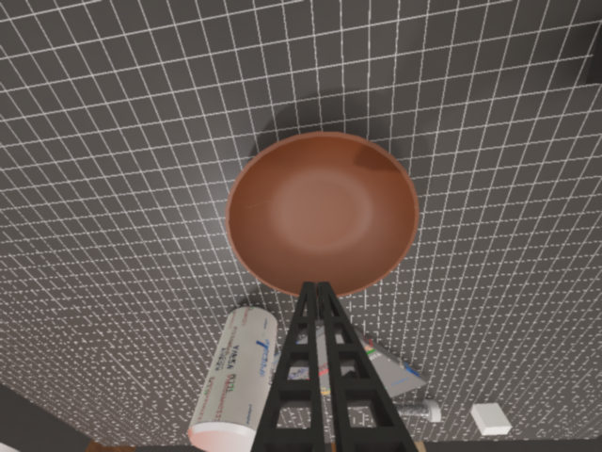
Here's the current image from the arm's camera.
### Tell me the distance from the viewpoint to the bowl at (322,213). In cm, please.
I'd estimate 21.0 cm.

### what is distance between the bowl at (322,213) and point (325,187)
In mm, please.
Looks like 25 mm.

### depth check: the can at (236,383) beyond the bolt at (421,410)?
No.

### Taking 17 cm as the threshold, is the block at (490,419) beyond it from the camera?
Yes.

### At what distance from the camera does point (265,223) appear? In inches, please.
It's 8.3 in away.

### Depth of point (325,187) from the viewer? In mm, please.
About 197 mm from the camera.

